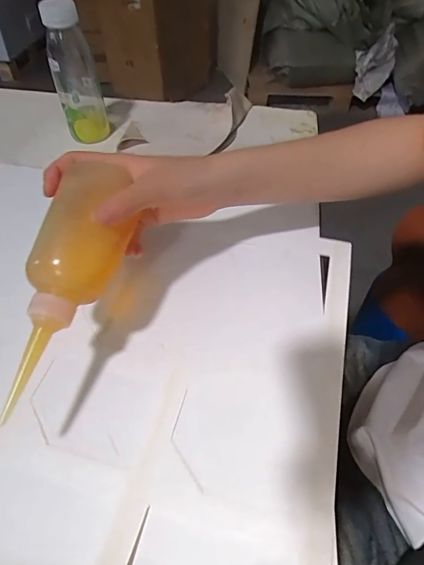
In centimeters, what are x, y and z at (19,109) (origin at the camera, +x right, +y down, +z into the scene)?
(-33.1, -29.9, 66.4)

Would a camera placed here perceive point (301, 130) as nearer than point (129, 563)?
No

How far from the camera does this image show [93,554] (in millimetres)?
249

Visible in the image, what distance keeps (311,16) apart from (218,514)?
2.415 metres

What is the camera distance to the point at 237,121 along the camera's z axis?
0.567 meters

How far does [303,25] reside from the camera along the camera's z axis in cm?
203.6

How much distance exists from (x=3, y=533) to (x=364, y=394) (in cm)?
30.7

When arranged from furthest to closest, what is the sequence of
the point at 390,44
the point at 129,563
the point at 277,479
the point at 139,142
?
1. the point at 390,44
2. the point at 139,142
3. the point at 277,479
4. the point at 129,563

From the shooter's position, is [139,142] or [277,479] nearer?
[277,479]

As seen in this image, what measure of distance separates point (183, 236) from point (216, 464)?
23.1cm

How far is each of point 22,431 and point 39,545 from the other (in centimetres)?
7.9

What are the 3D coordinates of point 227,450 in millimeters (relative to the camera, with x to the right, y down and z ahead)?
(11, 123, 287)

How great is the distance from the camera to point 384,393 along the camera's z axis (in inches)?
14.26

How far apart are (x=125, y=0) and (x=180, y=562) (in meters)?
2.328

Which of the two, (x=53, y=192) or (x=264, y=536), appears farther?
(x=53, y=192)

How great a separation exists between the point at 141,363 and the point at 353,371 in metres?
0.209

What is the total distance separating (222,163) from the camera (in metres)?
0.319

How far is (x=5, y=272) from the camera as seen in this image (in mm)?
490

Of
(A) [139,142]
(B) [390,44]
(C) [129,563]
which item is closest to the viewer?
(C) [129,563]

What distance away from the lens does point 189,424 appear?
0.300m

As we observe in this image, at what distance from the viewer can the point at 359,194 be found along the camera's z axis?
0.379 metres

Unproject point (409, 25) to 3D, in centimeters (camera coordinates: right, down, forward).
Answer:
(103.5, -134.4, 201.9)

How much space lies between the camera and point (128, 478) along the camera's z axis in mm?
278
